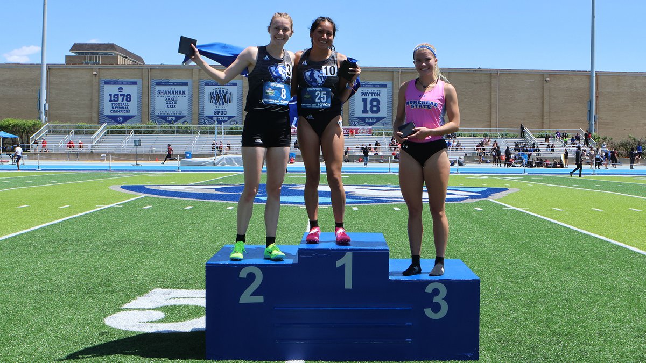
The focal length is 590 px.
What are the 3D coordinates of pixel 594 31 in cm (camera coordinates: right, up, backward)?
(2177, 1200, -4709)

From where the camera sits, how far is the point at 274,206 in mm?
4391

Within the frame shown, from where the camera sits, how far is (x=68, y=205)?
1227 centimetres

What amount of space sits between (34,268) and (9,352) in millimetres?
2636

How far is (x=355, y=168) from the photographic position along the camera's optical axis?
34688mm

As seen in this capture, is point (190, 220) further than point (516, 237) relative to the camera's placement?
Yes

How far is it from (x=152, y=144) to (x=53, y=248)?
159 feet

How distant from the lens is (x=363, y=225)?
947 cm

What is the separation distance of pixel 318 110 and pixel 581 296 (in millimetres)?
2909

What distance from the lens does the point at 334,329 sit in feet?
12.6

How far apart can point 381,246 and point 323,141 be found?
38.9 inches

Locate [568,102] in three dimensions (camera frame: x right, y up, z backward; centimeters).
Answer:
(2597, 831, -6209)

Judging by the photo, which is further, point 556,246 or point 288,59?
point 556,246

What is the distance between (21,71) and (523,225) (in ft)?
213

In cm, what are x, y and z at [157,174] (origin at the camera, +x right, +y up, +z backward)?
(-752, 32, -2669)

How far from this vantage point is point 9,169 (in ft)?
101

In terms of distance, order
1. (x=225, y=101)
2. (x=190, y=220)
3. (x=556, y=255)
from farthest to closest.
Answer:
(x=225, y=101), (x=190, y=220), (x=556, y=255)

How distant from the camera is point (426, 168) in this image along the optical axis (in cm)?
412

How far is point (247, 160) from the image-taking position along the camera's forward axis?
4.25 m

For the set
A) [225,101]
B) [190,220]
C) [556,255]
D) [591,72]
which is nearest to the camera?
[556,255]

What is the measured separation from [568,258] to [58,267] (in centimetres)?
573

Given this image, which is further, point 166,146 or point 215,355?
point 166,146

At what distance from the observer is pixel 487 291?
5.36m
